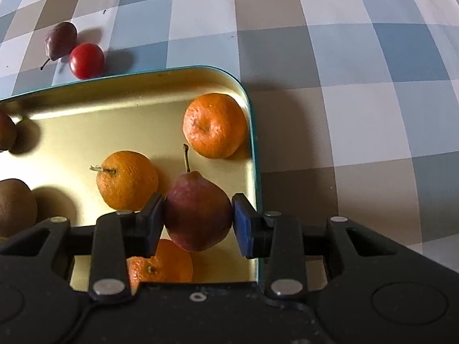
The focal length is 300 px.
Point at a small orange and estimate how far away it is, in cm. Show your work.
Position in the image: (215, 128)
Endpoints: (191, 102), (237, 148)
Span in pixels = √((237 - 191)² + (148 - 102)²) = 65 px
Physical span ≈ 4.4 cm
Distance = focal length · physical span / span in pixels = 300 · 4.4 / 65 = 20.3 cm
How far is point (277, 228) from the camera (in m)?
0.085
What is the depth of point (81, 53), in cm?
25.7
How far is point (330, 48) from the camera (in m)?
0.236
